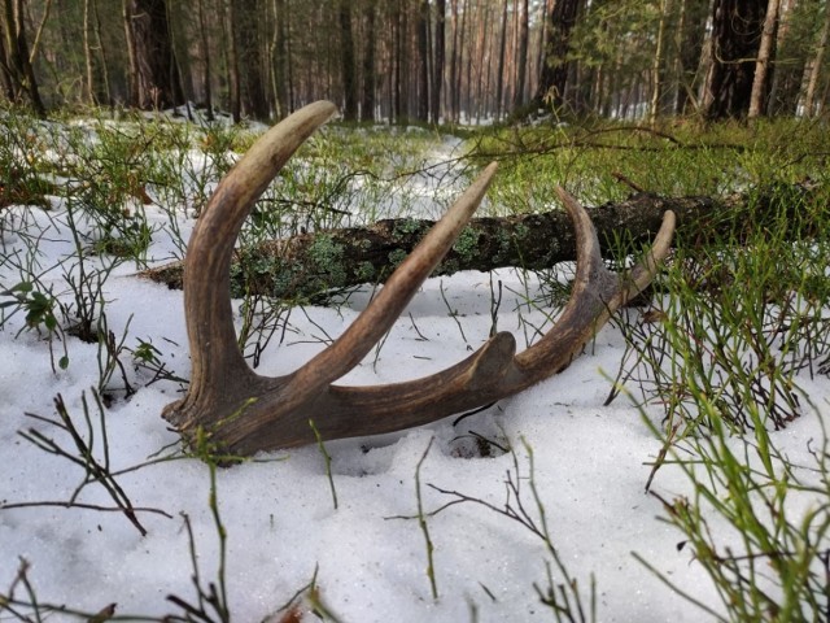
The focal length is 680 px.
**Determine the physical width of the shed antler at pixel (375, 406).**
That'd be about 30.3 centimetres.

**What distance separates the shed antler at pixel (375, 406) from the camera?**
Its depth is about 65.1 centimetres.

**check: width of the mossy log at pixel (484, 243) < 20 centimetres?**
yes

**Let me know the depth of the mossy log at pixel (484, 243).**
About 96.3 centimetres.

